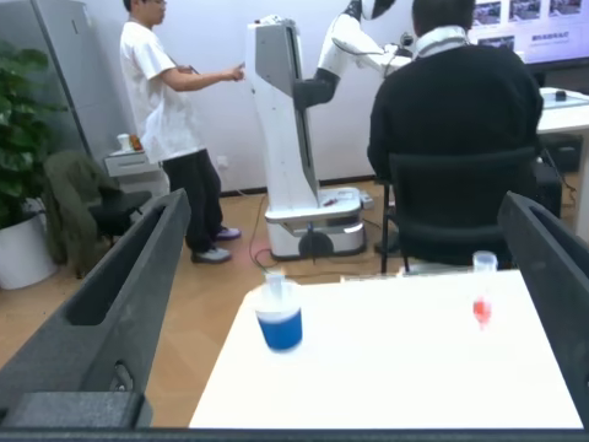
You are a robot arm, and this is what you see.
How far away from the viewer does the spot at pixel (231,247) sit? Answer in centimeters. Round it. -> 267 centimeters
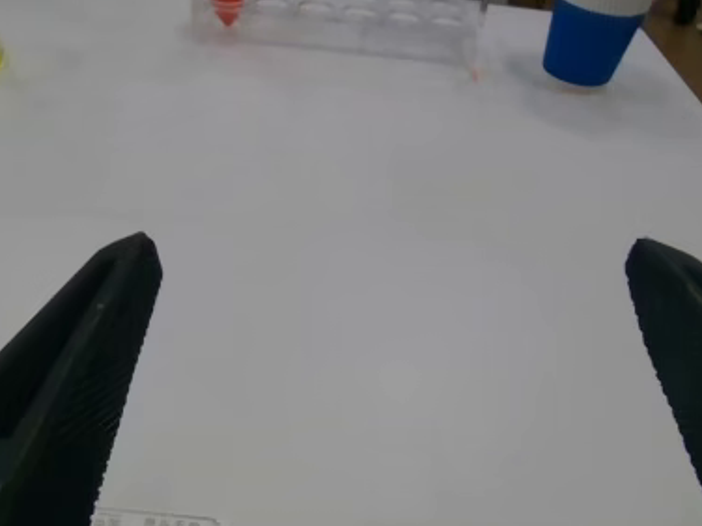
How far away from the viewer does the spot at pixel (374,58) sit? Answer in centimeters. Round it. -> 52 centimeters
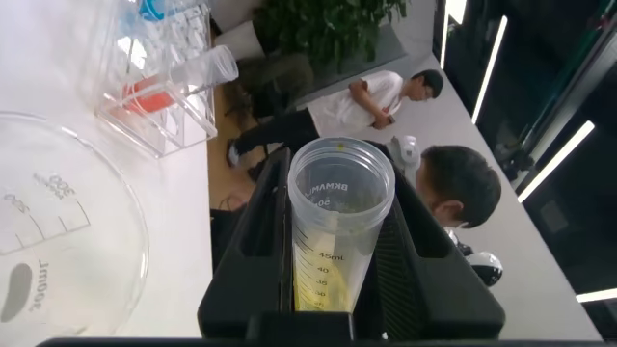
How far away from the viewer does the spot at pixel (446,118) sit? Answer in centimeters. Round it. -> 332 centimeters
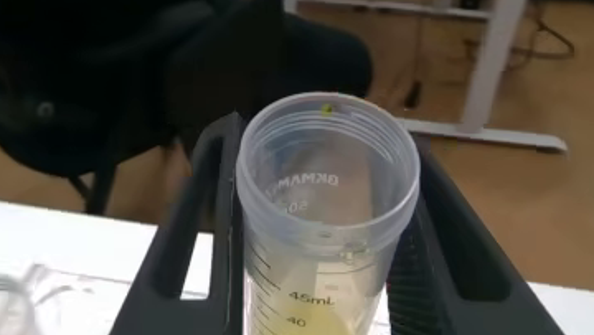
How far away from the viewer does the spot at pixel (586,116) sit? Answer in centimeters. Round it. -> 181 centimeters
